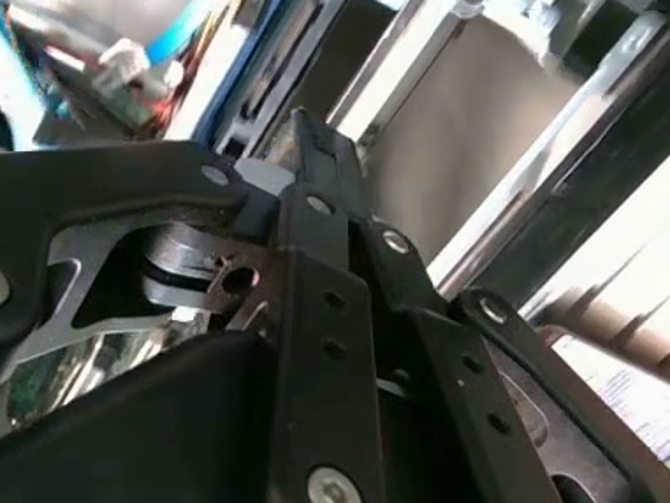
Operator: I'd like to know the distance between the spot at pixel (531, 493) and the spot at pixel (375, 225). (Unit: centimeters) Tell me briefly.
Robot: About 6cm apart.
Operator: Camera-to-spot at pixel (269, 171) range? (Unit: centimeters) Tell me briefly.
Robot: About 13cm from the camera.
Operator: Tell me which of the spot at pixel (375, 225) and the spot at pixel (150, 243) is more distant from the lens. Answer in a sentence.
Robot: The spot at pixel (375, 225) sits farther back.
Operator: please estimate depth for the spot at pixel (540, 387)
(Unit: centimeters) Tell me briefly.
Robot: Approximately 11cm.
Operator: Not the pixel distance, the real one: how far is the spot at pixel (540, 387) from the spot at pixel (150, 243)? (Unit: centimeters) Tell me briefly.
Robot: About 6cm, straight-line.
